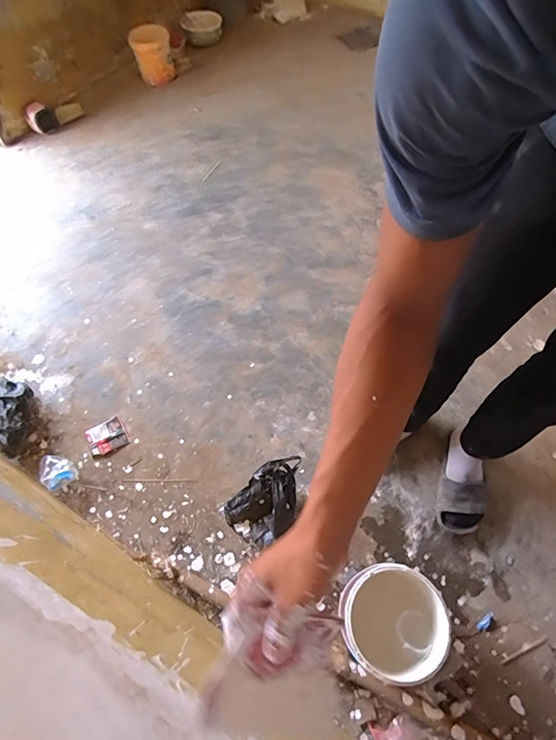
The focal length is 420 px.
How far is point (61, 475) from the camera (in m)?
1.023
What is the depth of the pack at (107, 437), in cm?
111.4
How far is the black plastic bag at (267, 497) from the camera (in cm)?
98.6
